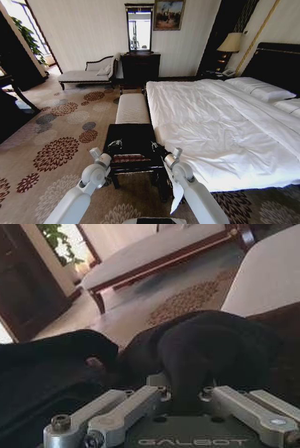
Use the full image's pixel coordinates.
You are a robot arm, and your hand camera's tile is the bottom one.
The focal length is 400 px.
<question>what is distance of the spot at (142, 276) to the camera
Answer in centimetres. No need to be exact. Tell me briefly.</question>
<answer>In this image, the depth of the spot at (142, 276) is roughly 348 cm.</answer>
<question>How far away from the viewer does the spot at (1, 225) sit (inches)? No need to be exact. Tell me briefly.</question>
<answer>The spot at (1, 225) has a depth from the camera of 172 in.</answer>
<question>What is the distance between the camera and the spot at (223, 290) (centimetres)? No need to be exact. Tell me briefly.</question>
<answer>The spot at (223, 290) is at a depth of 259 cm.</answer>
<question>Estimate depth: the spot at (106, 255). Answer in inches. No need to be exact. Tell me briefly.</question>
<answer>In camera coordinates, the spot at (106, 255) has a depth of 165 in.</answer>
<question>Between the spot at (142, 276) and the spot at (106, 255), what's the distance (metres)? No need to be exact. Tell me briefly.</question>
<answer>The 3D distance between the spot at (142, 276) and the spot at (106, 255) comes to 0.88 m.</answer>
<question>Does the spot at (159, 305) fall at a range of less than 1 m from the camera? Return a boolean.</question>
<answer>false</answer>
